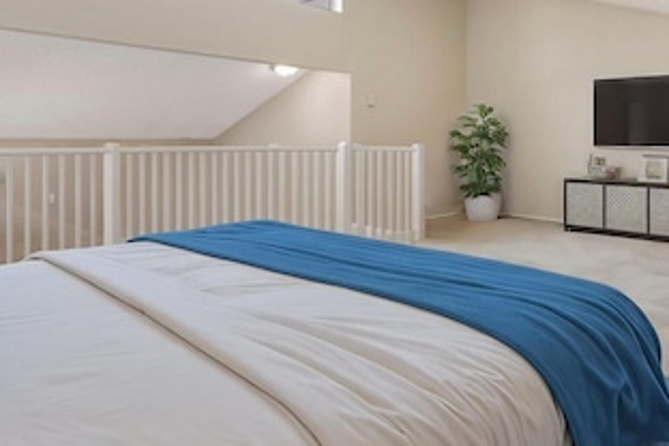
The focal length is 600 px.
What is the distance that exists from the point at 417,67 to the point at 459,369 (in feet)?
19.0

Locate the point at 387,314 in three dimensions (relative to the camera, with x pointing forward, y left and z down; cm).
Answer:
(167, -15, 23)

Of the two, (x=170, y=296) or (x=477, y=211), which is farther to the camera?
(x=477, y=211)

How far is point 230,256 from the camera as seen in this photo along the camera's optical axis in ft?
7.60

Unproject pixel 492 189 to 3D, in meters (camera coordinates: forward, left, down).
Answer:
(6.98, -1.88, -0.41)

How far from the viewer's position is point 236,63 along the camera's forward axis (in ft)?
19.3

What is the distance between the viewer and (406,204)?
5.85m

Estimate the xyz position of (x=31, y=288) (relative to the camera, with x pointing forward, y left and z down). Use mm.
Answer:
(1977, 903, 178)

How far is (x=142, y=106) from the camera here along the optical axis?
242 inches

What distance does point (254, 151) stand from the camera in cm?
467

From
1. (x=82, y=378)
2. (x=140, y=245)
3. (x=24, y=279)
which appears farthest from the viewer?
(x=140, y=245)

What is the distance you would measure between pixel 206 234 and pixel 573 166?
511 centimetres

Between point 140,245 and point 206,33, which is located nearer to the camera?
point 140,245

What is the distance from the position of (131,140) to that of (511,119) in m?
4.38

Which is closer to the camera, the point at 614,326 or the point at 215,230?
the point at 614,326

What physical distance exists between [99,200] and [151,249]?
439 centimetres

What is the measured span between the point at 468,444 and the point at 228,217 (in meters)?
3.60

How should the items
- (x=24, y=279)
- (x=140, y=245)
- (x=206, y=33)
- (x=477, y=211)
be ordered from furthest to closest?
(x=477, y=211)
(x=206, y=33)
(x=140, y=245)
(x=24, y=279)

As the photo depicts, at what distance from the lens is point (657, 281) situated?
4.10 meters

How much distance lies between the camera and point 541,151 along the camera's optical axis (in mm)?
6872

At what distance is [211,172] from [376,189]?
1.70 meters

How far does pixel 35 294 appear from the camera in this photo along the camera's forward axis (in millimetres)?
1903

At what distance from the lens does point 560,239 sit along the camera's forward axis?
19.0 feet
